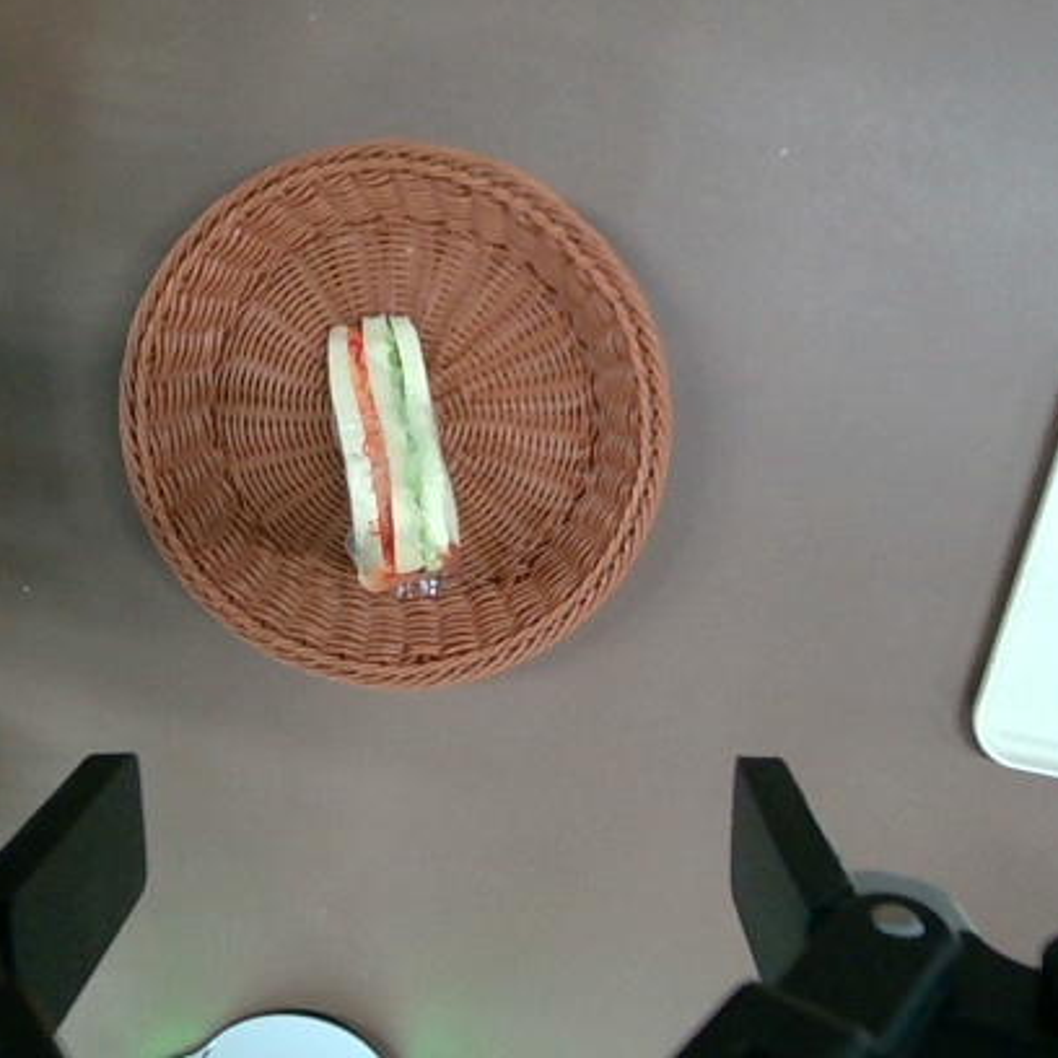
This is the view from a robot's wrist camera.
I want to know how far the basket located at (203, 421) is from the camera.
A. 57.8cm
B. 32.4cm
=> A. 57.8cm
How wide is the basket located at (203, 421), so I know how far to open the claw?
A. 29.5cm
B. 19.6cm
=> A. 29.5cm
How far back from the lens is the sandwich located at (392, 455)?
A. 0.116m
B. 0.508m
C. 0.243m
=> B. 0.508m
